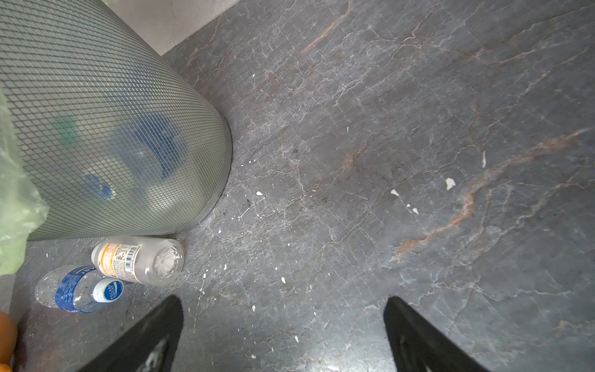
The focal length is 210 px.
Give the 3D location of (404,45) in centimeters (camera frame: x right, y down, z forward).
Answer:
(12.3, -15.2, 25.0)

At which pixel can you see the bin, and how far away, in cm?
(112, 128), 16.2 cm

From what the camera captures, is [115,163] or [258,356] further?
[258,356]

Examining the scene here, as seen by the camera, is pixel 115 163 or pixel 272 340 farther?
pixel 272 340

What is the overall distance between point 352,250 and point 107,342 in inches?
16.48

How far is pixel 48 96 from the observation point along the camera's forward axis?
12.5cm

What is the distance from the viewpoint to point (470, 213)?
19.9 cm

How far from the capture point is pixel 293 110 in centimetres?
28.5

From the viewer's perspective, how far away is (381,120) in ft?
0.79

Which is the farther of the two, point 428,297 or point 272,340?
point 272,340

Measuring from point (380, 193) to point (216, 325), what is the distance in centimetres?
25.1

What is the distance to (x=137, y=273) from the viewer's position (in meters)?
0.25

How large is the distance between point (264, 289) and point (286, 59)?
296mm

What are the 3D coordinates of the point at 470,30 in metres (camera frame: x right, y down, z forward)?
(0.179, -0.151, 0.229)

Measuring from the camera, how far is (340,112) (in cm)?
26.1

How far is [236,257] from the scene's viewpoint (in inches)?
10.65

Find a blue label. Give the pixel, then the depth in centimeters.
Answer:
[67,291], 28.3 centimeters

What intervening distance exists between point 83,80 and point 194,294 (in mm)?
255

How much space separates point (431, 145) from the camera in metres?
0.22
